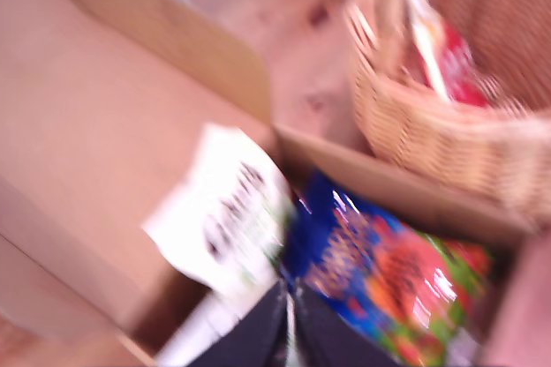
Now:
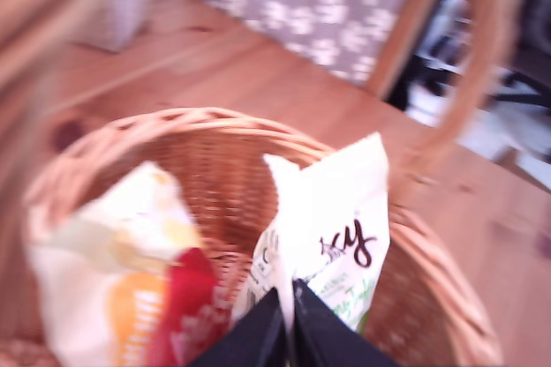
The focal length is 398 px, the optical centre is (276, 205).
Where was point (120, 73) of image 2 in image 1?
out of view
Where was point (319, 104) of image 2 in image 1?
out of view
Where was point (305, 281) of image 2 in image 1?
moved
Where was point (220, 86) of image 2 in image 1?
out of view
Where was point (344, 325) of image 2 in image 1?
on the gripper
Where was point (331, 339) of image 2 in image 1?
on the gripper
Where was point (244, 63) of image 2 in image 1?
out of view
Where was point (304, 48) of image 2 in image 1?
out of view
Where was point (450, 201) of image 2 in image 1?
out of view
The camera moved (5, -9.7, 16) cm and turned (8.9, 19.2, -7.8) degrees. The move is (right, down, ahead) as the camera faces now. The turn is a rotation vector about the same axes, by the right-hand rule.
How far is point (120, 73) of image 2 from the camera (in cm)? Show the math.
Match in image 1: out of view, so can't triangulate
Depth by eye ≈ 43.7 cm
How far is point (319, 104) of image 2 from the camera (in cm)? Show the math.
Match in image 1: out of view, so can't triangulate
Depth by eye ≈ 45.9 cm
